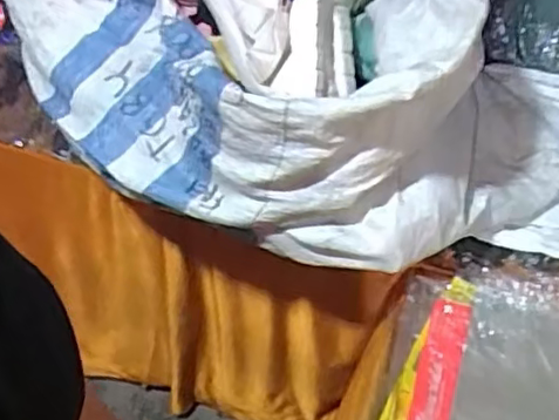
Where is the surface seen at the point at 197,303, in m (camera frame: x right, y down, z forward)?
(-0.153, 0.174, 1.304)

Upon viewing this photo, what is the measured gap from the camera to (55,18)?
959 mm

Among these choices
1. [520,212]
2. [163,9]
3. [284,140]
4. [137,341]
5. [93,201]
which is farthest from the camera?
[137,341]

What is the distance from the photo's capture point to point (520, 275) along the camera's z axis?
1.028m

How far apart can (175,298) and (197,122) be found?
502 millimetres

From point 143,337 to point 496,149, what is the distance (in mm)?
794

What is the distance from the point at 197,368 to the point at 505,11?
3.002 feet

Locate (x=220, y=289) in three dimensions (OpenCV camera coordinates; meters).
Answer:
(-0.104, 0.141, 1.246)

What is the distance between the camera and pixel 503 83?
4.231 ft

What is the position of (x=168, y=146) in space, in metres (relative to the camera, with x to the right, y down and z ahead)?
(-0.149, -0.085, 0.941)

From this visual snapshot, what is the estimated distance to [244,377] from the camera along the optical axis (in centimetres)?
141.3

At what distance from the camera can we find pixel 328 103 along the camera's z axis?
77.9cm

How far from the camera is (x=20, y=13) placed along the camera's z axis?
0.988 meters

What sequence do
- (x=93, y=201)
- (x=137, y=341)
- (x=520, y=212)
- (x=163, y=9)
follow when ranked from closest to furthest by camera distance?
(x=163, y=9) < (x=520, y=212) < (x=93, y=201) < (x=137, y=341)

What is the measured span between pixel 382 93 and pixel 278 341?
652 millimetres

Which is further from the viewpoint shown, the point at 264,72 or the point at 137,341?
the point at 137,341

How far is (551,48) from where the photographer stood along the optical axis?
1.237m

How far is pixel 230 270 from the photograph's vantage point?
119.7cm

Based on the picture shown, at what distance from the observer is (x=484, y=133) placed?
1134 mm

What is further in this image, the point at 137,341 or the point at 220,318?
the point at 137,341

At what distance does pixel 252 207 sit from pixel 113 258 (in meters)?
0.509

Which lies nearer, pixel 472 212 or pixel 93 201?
pixel 472 212

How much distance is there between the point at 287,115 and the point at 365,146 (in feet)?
0.345
